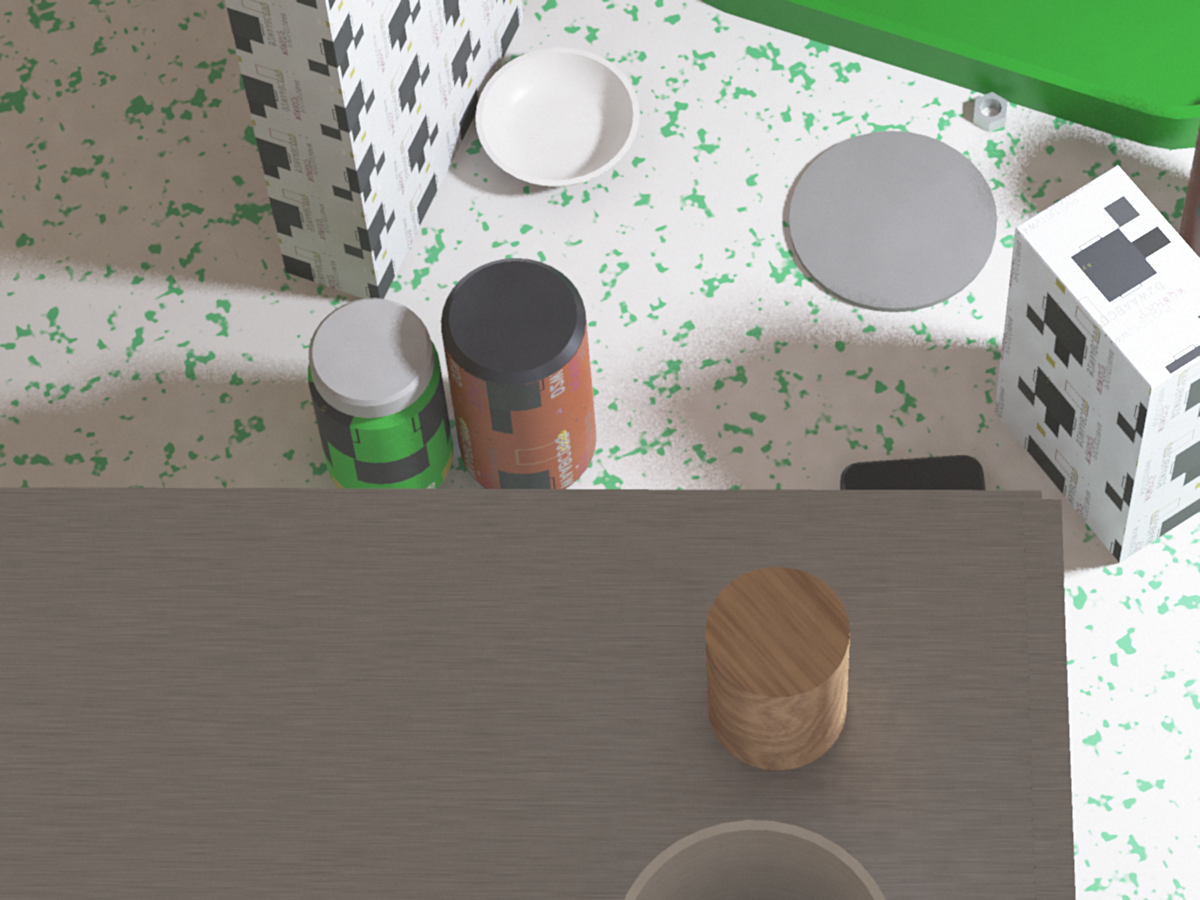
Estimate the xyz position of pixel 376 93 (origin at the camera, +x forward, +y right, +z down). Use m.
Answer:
(1.733, -0.102, -0.163)

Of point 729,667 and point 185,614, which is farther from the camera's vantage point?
point 185,614

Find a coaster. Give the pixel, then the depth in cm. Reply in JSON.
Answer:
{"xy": [893, 221], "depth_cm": 185.9}

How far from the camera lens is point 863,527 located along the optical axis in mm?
1243

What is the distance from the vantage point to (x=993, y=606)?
4.029ft

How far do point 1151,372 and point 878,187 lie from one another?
0.921ft

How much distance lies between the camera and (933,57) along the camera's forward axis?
188.5 centimetres

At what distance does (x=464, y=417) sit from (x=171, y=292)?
197 mm

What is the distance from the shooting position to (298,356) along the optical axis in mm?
1841

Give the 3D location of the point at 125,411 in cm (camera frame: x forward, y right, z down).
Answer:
(183.1, -23.0, -1.9)

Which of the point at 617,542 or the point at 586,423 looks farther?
the point at 586,423

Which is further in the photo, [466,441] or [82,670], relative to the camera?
[466,441]

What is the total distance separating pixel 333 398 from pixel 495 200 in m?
0.206

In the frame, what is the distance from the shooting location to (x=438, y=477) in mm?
1791

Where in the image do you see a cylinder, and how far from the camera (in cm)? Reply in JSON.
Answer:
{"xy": [777, 667], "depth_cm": 115.9}

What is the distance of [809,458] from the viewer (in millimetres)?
1804

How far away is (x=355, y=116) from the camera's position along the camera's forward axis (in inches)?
67.50

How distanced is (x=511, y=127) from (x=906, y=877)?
2.555ft

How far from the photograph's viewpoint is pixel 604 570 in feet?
4.067
